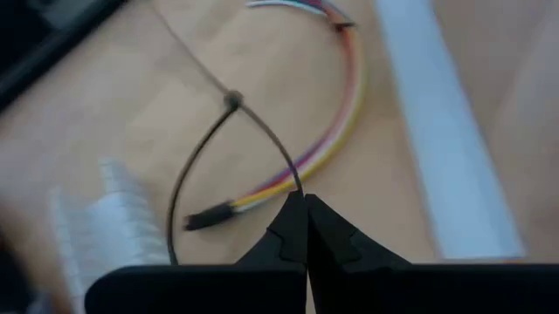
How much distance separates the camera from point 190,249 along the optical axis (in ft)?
0.760

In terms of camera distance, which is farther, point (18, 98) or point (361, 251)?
point (18, 98)

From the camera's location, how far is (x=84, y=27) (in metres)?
0.374

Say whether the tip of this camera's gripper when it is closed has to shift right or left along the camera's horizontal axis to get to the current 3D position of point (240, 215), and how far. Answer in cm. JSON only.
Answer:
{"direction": "left", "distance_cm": 4.5}

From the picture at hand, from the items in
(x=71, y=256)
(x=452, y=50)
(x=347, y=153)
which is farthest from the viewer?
(x=452, y=50)

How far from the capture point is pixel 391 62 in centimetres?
28.5

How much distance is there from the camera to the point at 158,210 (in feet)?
0.819

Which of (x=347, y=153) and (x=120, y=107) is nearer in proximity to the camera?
(x=347, y=153)

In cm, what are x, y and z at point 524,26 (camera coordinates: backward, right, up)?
(-28.1, 24.4, 13.3)

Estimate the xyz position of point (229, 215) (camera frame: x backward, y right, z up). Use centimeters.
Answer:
(-23.4, -4.3, -4.6)

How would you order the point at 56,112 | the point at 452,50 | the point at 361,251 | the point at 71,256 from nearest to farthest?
1. the point at 361,251
2. the point at 71,256
3. the point at 452,50
4. the point at 56,112

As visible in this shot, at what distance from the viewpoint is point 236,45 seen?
1.076 ft

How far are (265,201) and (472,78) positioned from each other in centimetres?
22.4

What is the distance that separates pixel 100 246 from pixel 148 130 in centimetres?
12.0

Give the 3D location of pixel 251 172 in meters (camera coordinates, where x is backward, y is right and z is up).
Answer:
(-0.254, -0.027, -0.011)

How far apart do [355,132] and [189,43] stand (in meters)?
0.230

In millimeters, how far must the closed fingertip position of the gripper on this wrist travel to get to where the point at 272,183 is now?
136

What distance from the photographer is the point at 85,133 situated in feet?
0.996

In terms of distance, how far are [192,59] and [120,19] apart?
151 mm

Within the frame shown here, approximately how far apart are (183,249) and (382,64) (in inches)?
10.06

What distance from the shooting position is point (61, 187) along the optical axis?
0.906 ft

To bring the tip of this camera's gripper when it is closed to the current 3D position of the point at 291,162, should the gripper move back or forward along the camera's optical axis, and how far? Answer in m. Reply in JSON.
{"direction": "forward", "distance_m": 0.138}

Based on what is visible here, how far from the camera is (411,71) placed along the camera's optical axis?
277 millimetres

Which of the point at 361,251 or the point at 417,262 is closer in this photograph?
the point at 361,251

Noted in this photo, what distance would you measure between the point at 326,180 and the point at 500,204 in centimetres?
13.2

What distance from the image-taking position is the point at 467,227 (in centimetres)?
20.9

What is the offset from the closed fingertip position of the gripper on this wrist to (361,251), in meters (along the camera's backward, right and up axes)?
(0.046, 0.008, -0.002)
